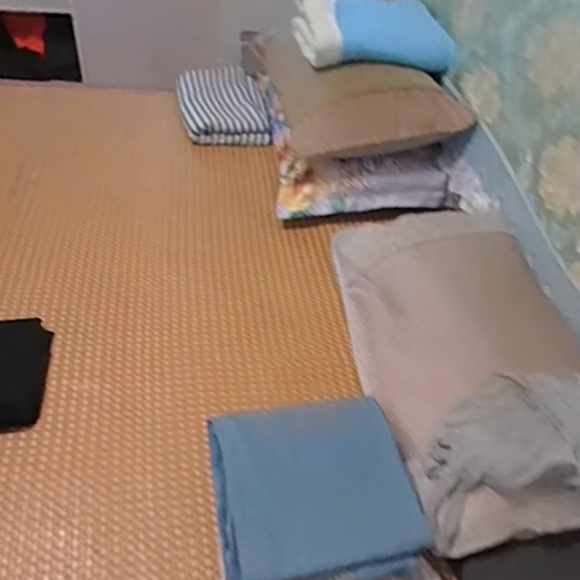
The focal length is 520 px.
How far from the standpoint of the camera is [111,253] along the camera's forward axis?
122.5 cm

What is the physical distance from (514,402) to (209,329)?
1.913 feet

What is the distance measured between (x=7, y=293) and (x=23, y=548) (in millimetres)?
561

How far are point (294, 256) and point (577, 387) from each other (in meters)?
0.660

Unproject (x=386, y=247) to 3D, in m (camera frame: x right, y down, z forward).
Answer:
(0.204, -0.090, 1.121)

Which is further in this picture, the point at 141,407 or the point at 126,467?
the point at 141,407

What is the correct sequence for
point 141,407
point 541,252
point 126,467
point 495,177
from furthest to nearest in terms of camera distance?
point 495,177 > point 541,252 > point 141,407 > point 126,467

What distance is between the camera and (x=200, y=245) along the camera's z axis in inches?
50.62

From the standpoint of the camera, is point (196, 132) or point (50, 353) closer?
point (50, 353)

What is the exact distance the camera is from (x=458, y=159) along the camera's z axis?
4.383 ft

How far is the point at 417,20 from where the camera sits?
1387 mm

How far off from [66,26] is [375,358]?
94.70 inches

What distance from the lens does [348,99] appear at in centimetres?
128.0

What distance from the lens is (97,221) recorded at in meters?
1.385

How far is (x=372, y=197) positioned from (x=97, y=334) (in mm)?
735

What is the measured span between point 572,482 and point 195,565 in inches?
21.04

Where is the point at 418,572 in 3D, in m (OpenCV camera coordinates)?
(0.175, 0.386, 0.715)

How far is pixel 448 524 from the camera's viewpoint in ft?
2.445

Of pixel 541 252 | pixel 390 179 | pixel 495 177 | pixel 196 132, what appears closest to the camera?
pixel 541 252

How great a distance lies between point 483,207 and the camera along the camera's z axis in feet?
4.144

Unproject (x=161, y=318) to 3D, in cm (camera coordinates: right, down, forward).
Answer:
(-27.2, 6.0, 109.6)

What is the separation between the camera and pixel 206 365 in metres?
1.012

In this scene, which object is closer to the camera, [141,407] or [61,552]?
[61,552]
